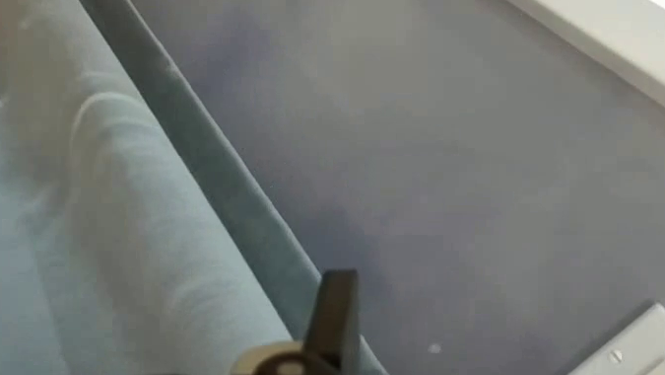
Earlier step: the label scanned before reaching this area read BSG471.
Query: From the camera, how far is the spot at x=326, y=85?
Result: 18.6 in.
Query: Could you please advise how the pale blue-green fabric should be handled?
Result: Please grip it gently and avoid snagging or pulling it hard.
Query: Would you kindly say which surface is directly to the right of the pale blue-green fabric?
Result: The grey wall-like surface
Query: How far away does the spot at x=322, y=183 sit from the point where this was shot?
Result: 16.5 in.
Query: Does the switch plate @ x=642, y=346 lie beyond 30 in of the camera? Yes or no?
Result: No.
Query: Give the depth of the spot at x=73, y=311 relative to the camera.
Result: 9.9 in.
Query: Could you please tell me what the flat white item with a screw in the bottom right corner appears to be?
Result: A wall plate
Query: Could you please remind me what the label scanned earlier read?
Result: The label scanned earlier read BSG471.
